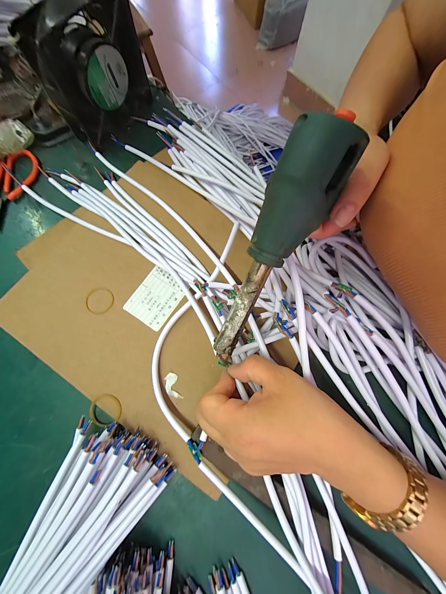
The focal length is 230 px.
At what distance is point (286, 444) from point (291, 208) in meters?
0.154

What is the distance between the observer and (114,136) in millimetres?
325

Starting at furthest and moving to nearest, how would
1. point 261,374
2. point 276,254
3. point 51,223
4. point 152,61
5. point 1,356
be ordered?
point 152,61, point 51,223, point 1,356, point 261,374, point 276,254

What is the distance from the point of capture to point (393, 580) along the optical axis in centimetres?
19.4

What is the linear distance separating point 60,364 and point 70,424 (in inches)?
2.38

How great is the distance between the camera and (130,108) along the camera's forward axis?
328 millimetres

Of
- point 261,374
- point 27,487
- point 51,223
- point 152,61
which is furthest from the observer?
point 152,61

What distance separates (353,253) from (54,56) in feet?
1.162

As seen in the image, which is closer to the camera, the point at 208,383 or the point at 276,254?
the point at 276,254

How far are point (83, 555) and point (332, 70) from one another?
5.811ft

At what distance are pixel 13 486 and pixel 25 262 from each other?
0.763 feet

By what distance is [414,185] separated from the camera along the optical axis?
15.8 cm

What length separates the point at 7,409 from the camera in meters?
0.240

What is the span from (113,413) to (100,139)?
345mm

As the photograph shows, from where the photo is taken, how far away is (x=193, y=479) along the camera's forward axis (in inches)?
8.75

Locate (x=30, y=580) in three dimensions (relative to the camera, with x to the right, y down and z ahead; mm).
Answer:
(-140, 206, 170)

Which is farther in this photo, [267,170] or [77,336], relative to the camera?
[267,170]

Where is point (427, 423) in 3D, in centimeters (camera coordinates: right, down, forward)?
(20.3, 12.6, 23.3)

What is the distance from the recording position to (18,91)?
0.337m

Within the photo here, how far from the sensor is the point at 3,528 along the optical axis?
214 mm

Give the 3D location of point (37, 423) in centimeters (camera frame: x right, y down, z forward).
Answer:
(-18.9, 12.8, 23.8)

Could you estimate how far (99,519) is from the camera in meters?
0.183

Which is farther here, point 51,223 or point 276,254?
point 51,223
